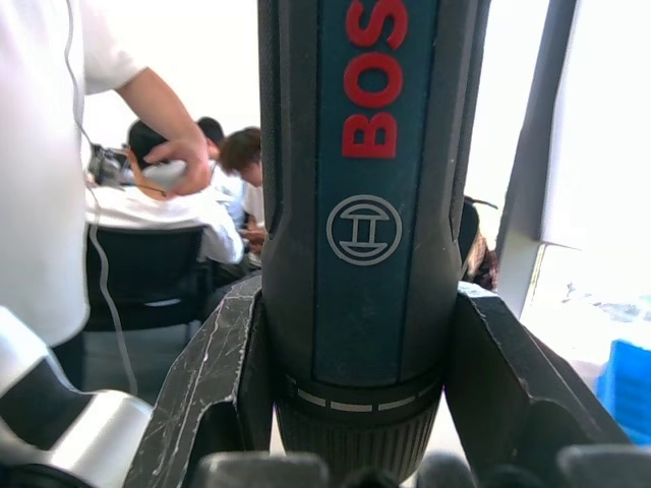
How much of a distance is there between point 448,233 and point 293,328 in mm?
31

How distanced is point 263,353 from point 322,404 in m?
0.016

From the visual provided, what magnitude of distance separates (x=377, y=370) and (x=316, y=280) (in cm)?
2.1

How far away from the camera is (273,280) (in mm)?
70

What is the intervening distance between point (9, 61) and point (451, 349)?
60.9 cm

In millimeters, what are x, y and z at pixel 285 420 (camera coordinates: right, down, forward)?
(-9, 37, 83)

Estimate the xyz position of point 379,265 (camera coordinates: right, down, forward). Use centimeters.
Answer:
(0.9, 0.3, 6.3)

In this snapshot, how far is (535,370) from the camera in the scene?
0.194 feet

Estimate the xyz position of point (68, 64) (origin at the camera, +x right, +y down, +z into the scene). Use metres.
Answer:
(-0.372, -0.260, 0.560)

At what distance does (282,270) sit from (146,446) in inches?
1.26

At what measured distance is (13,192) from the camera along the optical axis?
496 millimetres

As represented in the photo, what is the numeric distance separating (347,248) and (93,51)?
2.575ft

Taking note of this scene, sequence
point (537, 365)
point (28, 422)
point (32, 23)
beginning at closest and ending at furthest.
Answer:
point (537, 365), point (28, 422), point (32, 23)

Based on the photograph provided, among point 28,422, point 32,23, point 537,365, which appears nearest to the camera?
point 537,365

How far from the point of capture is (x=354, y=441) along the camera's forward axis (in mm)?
78

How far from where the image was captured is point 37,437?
0.240 meters

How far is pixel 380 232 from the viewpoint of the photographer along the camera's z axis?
6.1 cm

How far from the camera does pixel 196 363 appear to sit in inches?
2.45

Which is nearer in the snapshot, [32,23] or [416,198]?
[416,198]

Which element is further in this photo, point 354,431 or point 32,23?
point 32,23

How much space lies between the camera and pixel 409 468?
87 mm

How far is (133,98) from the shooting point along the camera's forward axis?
74.7cm

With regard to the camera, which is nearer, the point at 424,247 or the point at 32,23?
the point at 424,247
